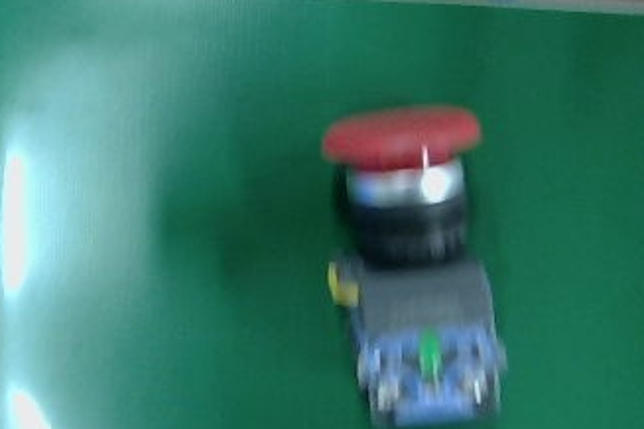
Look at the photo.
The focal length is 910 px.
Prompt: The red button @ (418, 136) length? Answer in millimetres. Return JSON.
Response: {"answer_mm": 42}

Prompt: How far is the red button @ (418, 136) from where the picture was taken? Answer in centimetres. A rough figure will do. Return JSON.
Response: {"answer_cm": 24}

